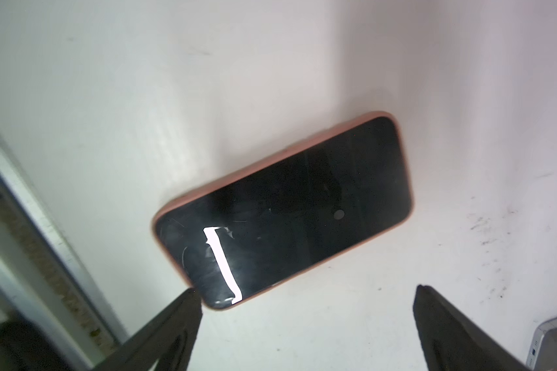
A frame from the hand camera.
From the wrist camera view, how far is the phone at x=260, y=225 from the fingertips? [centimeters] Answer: I estimate 5.0 cm.
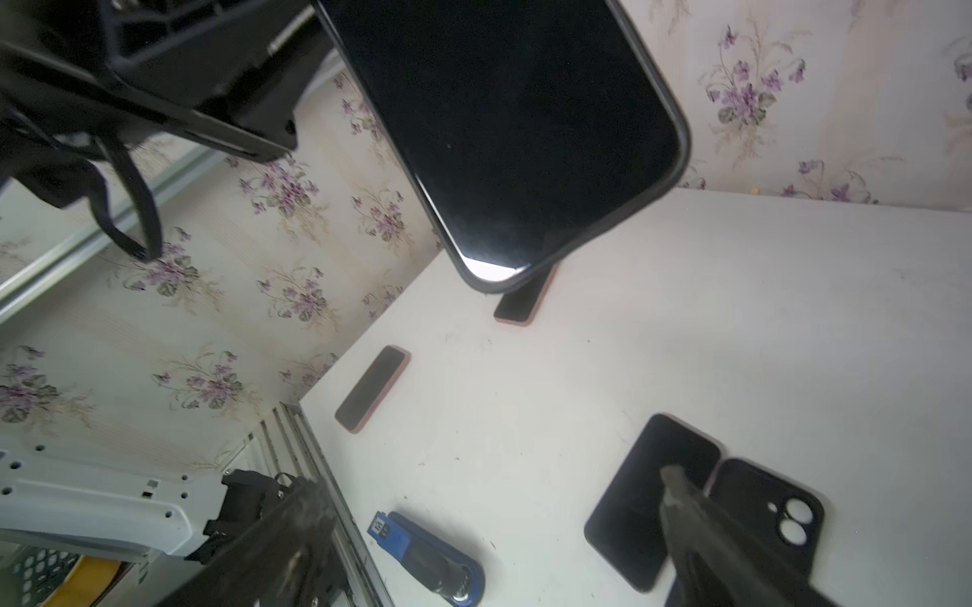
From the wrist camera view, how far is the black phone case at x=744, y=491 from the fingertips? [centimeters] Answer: I estimate 33.4 cm.
